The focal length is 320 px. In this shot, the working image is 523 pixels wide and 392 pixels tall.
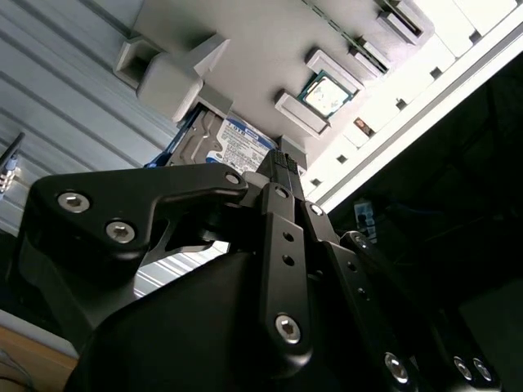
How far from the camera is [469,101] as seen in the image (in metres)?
1.09

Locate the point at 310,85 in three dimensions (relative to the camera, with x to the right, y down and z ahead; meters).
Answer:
(0.047, -0.101, 0.300)

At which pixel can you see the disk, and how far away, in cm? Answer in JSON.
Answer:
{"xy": [237, 147], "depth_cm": 27.4}

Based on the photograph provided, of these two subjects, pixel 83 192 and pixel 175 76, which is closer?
pixel 83 192

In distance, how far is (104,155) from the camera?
37.0cm

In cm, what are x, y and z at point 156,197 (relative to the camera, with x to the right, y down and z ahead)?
(-2.8, 0.1, 8.7)

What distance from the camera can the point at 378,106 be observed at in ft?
1.06

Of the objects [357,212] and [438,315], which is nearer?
[438,315]

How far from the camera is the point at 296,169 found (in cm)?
16.0

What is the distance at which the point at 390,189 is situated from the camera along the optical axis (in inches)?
50.82

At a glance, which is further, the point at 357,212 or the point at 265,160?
the point at 357,212

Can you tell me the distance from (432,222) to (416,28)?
49.87 inches

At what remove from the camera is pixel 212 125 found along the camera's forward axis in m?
0.27

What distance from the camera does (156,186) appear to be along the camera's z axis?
0.09 metres

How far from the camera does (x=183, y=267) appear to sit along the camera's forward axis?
0.46 meters

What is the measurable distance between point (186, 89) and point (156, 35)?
153mm

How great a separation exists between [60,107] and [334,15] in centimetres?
29.1

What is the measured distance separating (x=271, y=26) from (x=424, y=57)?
14.4 cm
